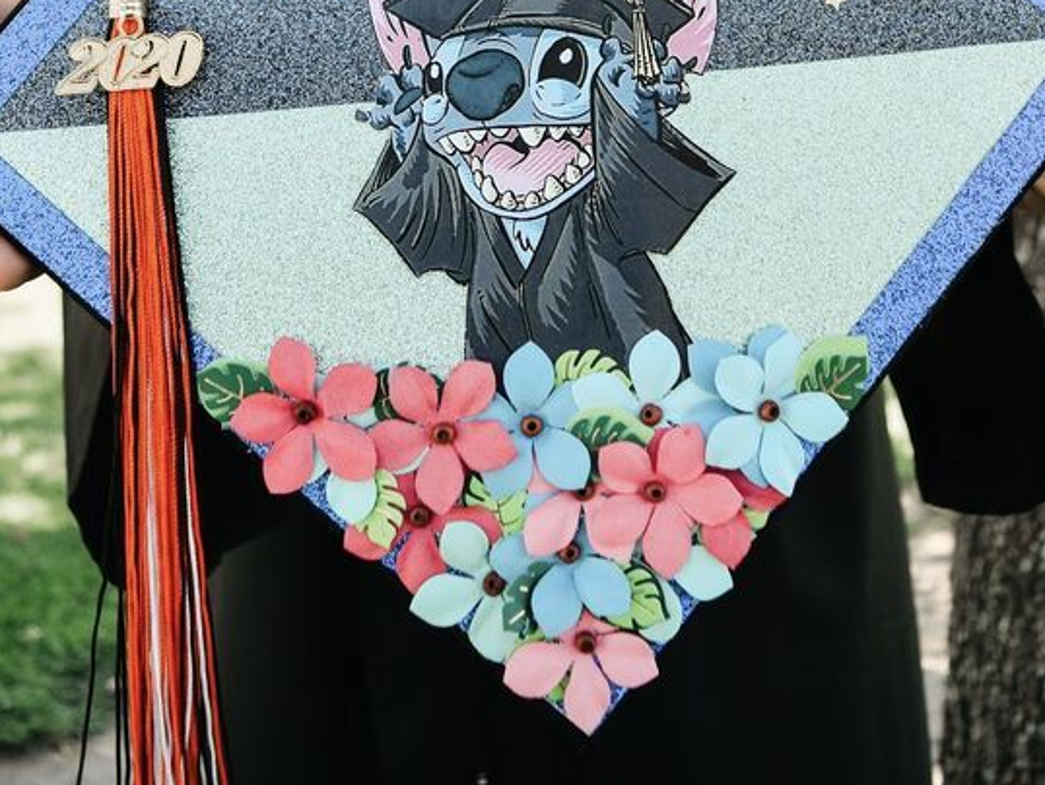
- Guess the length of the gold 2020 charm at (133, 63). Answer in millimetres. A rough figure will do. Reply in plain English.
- In real life, the gold 2020 charm at (133, 63) is about 42 millimeters long.
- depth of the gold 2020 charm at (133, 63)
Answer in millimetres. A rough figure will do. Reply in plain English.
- Judging by eye, the gold 2020 charm at (133, 63) is 656 millimeters from the camera.
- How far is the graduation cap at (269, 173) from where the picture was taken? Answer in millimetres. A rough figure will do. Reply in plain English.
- From the viewpoint of this photo, the graduation cap at (269, 173) is 662 millimeters away.
